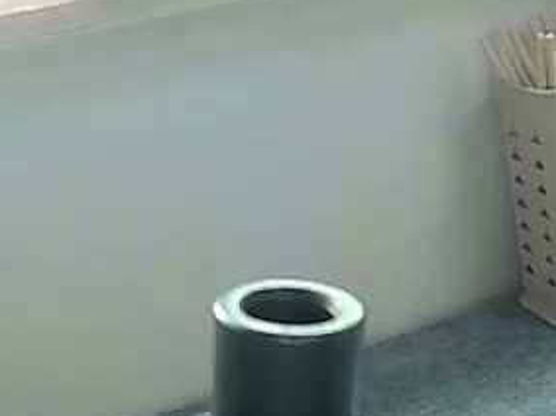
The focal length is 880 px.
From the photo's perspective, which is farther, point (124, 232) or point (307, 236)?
point (307, 236)

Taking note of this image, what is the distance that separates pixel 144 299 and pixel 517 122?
0.835 ft

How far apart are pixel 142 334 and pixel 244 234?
3.44 inches

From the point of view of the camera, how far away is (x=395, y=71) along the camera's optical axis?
21.72 inches

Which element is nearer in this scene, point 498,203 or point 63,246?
point 63,246

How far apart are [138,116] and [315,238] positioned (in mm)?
136

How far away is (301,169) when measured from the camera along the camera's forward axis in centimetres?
54.8

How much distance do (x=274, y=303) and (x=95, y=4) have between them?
0.384 m

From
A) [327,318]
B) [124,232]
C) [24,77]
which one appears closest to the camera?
[327,318]

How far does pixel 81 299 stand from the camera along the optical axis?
1.724 feet

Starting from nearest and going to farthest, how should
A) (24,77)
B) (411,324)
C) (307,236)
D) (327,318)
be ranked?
(327,318) → (24,77) → (307,236) → (411,324)

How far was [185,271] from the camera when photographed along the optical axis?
542 millimetres

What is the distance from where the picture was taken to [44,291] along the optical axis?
1.697 feet

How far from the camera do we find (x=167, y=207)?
528 mm

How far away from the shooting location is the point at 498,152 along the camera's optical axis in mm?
590

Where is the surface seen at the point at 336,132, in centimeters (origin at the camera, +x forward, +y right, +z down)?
(55.0, 3.7, -4.7)

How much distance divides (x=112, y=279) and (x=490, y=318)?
9.93 inches

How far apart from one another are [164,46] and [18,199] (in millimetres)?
116

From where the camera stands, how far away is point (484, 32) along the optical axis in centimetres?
56.4

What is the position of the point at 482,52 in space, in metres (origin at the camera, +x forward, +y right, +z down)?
(0.567, 0.130, -0.099)

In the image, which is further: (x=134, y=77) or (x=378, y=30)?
(x=378, y=30)

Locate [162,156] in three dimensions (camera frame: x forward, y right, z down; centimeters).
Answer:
(51.8, -6.6, -3.0)

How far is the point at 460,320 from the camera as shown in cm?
60.1
